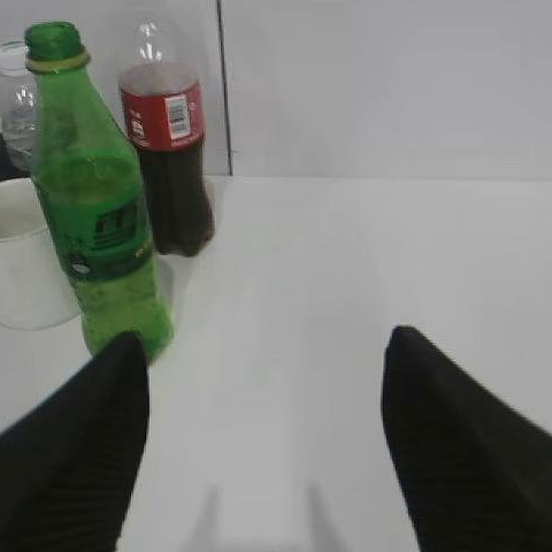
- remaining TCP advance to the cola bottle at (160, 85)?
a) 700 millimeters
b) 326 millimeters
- b)
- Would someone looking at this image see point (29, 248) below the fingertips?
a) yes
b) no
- b)
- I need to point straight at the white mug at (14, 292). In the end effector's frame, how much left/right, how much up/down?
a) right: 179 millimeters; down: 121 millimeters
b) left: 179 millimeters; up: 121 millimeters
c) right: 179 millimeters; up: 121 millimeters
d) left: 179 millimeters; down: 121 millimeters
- d)
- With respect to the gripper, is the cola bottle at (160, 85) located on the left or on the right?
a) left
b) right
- a)
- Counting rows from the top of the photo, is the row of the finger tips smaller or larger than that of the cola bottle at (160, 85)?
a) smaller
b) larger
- b)
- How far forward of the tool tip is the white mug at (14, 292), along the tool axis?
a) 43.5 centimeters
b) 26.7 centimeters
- b)
